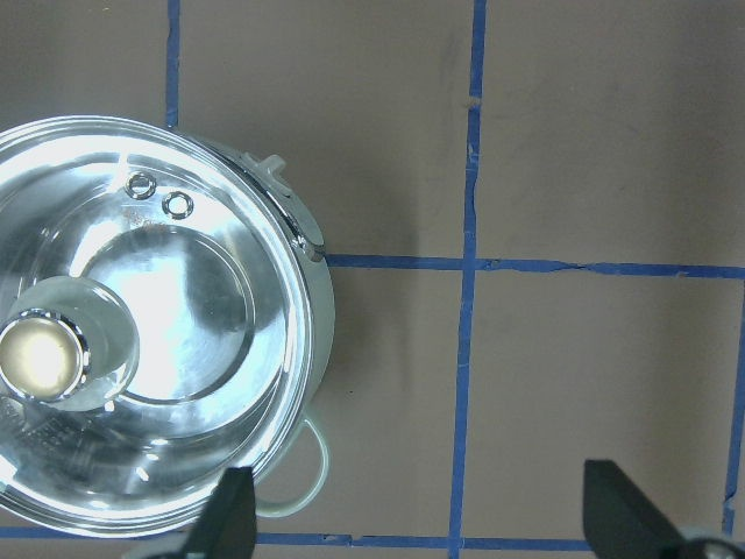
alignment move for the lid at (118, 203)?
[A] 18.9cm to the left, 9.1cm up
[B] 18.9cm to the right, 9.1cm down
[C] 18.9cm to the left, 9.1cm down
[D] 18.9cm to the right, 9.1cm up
A
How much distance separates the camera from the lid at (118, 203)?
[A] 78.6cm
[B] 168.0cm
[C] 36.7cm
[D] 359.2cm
C
